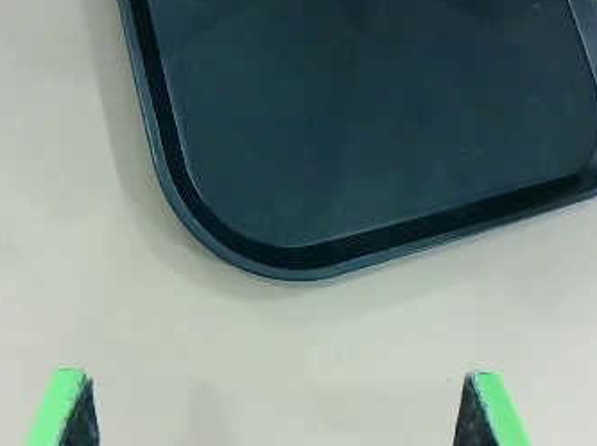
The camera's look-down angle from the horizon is 69 deg.
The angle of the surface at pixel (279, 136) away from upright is 90 deg.
